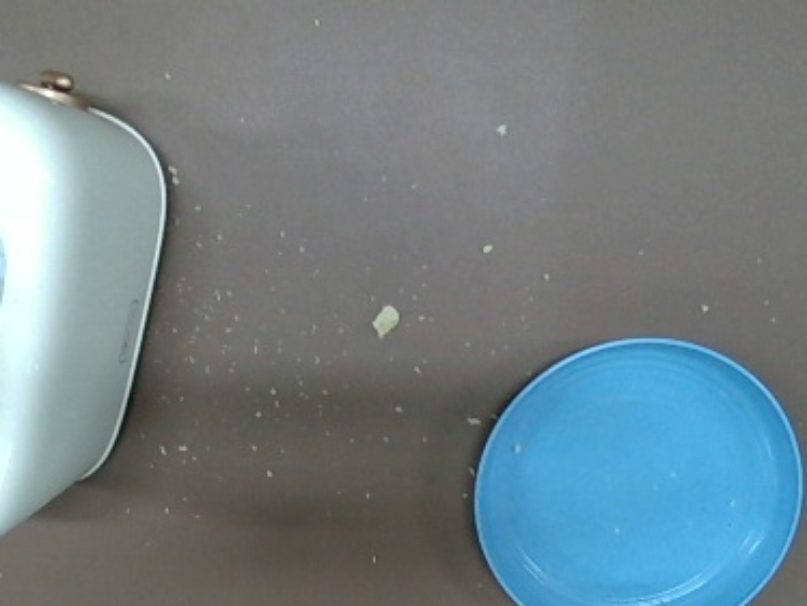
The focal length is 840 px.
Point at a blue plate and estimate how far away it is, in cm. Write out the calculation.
Pixel: (639, 471)
Opposite edges: (475, 492), (801, 492)
Span in the image = 801 - 475 = 326 px
Actual span: about 19.7 cm
Distance from the camera = focal length * actual span / span in the image = 840 * 19.7 / 326 = 50.8 cm
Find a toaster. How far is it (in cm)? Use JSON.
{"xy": [18, 173], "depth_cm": 35.0}
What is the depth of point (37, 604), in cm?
56.7
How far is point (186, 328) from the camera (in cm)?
52.2
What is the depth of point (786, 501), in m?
0.509
